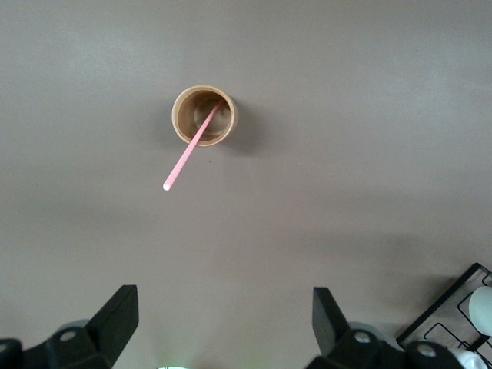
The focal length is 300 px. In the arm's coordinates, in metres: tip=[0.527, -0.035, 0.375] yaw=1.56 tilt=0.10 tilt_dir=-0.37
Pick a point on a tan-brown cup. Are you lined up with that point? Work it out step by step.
Tan-brown cup: at (188, 115)
Where the gripper would land: (246, 175)
Offset right in the image ≈ -0.086 m
Offset up in the image ≈ 0.105 m
Image right, in the arm's axes = (cos(yaw), sin(yaw)) = (cos(1.56), sin(1.56)) = (0.011, 1.000)
Image up, in the arm's axes = (-sin(yaw), cos(yaw)) = (-1.000, 0.011)
Move = offset right * image right + offset up * image up = -0.086 * (0.011, 1.000) + 0.105 * (-1.000, 0.011) = (-0.106, -0.085) m
New position = tip + move = (0.527, -0.035) + (-0.106, -0.085) = (0.421, -0.120) m
Length of the move = sqrt((-0.106)^2 + (-0.085)^2) = 0.136 m
Lined up (within 0.02 m)? 0.136 >= 0.02, so no
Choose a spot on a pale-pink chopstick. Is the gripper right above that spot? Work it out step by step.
Pale-pink chopstick: at (180, 164)
Where the gripper would land: (246, 175)
Offset right in the image ≈ -0.073 m
Offset up in the image ≈ 0.045 m
Image right, in the arm's axes = (cos(yaw), sin(yaw)) = (cos(1.56), sin(1.56)) = (0.011, 1.000)
Image up, in the arm's axes = (-sin(yaw), cos(yaw)) = (-1.000, 0.011)
Move = offset right * image right + offset up * image up = -0.073 * (0.011, 1.000) + 0.045 * (-1.000, 0.011) = (-0.046, -0.073) m
New position = tip + move = (0.527, -0.035) + (-0.046, -0.073) = (0.481, -0.108) m
Length of the move = sqrt((-0.046)^2 + (-0.073)^2) = 0.086 m
Lined up (within 0.02 m)? 0.086 >= 0.02, so no
